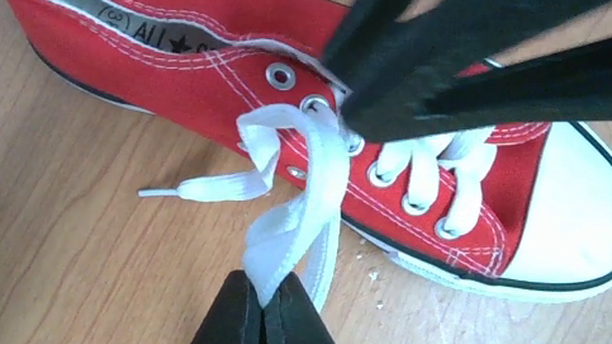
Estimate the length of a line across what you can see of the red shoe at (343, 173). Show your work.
Real span ≈ 22.3 cm
Edge pixels: (13, 10), (590, 296)
Span in pixels = √((590 - 13)² + (296 - 10)²) = 644 px
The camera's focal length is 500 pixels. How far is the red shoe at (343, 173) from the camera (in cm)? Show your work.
Depth = focal length × real span / span in pixels = 500 × 22.3 / 644 = 17.3 cm
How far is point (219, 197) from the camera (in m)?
0.202
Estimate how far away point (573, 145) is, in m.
0.182
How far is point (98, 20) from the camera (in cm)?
15.4
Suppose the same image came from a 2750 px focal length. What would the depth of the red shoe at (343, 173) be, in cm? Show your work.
Depth = focal length × real span / span in pixels = 2750 × 22.3 / 644 = 95.2 cm
